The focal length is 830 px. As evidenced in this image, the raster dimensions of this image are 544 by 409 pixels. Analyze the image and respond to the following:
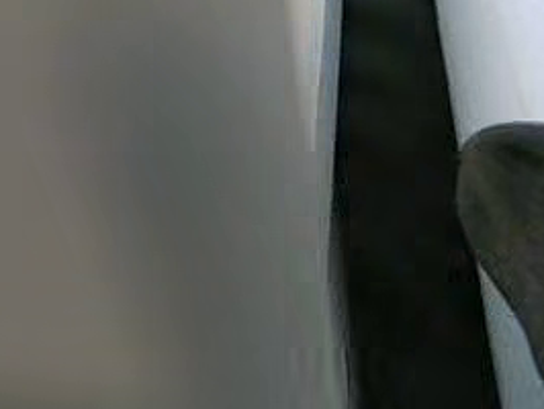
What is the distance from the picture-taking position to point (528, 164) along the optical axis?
0.090 meters

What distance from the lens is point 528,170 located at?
90 mm

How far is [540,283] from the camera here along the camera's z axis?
0.086 m

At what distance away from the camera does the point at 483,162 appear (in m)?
0.097

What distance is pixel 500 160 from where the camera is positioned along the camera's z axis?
9.4 cm
